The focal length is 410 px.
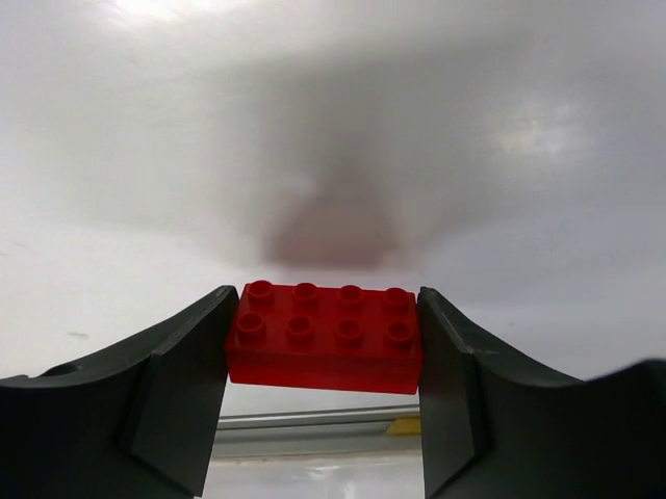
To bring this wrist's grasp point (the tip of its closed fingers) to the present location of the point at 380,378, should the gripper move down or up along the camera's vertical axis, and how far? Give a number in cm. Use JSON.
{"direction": "down", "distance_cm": 2.3}

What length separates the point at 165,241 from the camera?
0.567 ft

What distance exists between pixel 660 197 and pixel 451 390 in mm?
122

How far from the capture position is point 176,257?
178mm

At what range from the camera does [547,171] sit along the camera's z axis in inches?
5.63

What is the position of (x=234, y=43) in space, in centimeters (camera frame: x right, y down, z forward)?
(-3.0, -6.4, 12.4)

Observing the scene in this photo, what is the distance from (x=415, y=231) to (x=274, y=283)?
0.218ft

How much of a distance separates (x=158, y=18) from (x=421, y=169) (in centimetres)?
9.6

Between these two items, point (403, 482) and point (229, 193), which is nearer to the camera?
point (229, 193)

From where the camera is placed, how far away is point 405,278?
0.177 metres

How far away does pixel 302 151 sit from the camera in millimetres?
144

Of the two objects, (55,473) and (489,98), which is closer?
(55,473)

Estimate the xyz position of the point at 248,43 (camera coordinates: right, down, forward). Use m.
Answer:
(-0.026, -0.064, 0.124)

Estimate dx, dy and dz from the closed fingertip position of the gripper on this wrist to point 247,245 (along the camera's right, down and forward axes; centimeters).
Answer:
(-3.0, -2.0, 2.2)

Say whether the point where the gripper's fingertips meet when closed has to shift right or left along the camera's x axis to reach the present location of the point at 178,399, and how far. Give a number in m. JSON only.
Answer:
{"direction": "left", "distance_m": 0.031}

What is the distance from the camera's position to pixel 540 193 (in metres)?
0.149

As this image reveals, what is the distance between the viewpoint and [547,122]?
0.435ft

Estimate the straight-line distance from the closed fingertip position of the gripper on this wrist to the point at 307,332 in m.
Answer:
0.025

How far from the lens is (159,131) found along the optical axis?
0.468ft

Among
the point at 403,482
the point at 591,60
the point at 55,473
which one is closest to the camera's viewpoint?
the point at 55,473

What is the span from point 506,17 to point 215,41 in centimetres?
8.6

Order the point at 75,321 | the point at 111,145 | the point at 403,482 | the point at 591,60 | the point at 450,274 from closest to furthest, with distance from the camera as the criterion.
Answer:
the point at 591,60, the point at 111,145, the point at 450,274, the point at 75,321, the point at 403,482

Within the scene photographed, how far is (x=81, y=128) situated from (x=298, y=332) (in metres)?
0.106

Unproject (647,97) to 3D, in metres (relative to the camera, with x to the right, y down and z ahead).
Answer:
(0.098, -0.049, 0.126)

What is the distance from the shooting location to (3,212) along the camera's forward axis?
0.552 ft

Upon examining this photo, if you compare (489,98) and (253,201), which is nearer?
(489,98)
